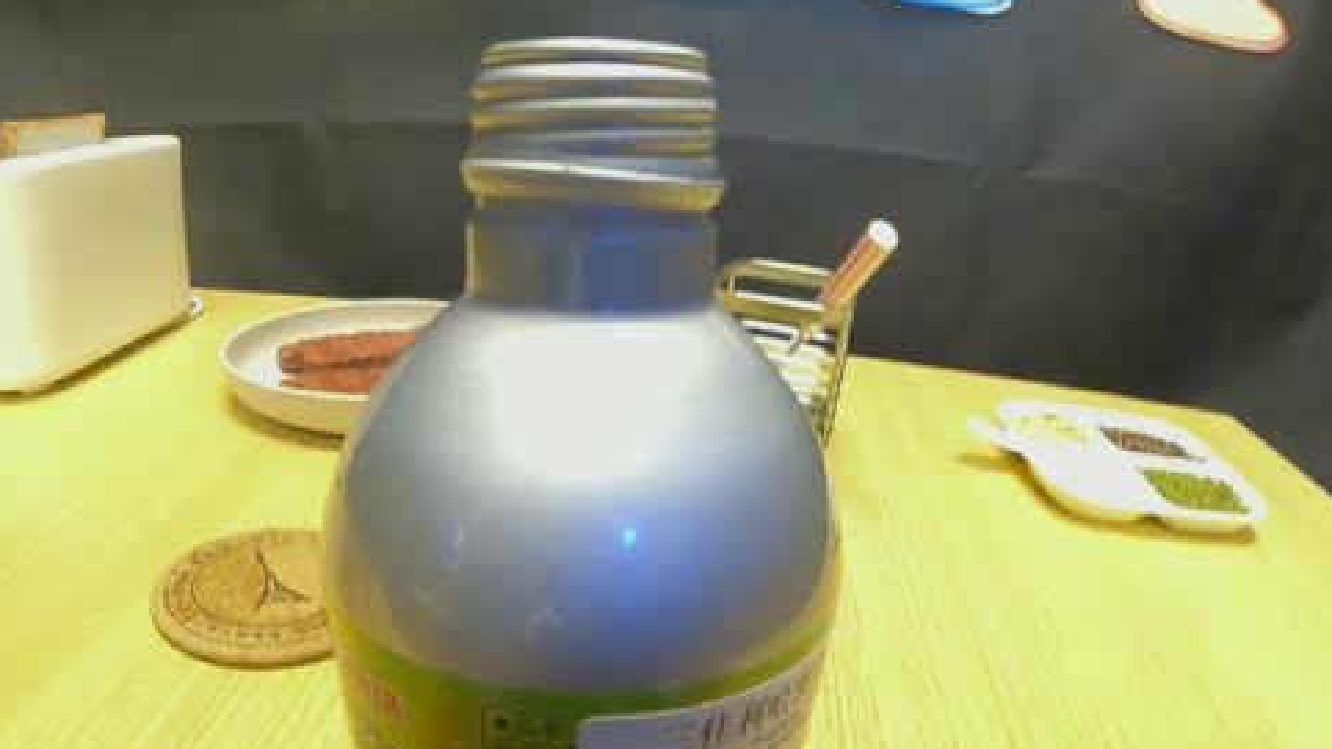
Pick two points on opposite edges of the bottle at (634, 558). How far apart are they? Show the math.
Real size ≈ 5.5 cm
Edges: (329, 610), (836, 525)
Size in the image = √((836 − 329)² + (610 − 525)²) = 514 px
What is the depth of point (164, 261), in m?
0.615
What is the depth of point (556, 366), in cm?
8.6
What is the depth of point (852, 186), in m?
0.676
